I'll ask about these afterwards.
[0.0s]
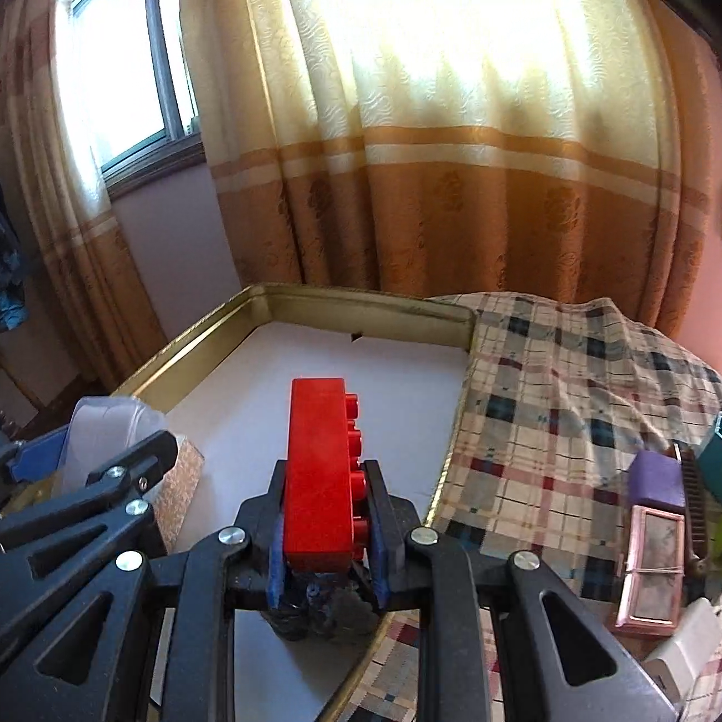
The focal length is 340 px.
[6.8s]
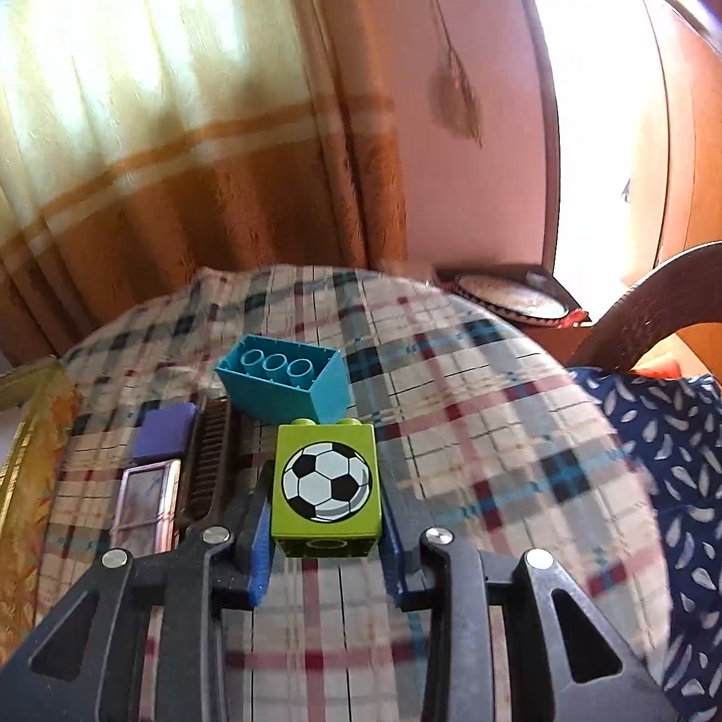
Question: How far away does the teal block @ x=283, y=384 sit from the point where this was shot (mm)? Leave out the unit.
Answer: 160

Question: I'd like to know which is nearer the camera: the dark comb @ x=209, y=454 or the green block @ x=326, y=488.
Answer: green block

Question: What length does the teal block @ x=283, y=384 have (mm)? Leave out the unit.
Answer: 75

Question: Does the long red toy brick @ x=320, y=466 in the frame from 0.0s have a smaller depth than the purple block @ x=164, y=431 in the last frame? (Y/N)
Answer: Y

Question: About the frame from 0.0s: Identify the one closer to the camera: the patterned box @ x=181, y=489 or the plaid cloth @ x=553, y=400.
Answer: patterned box

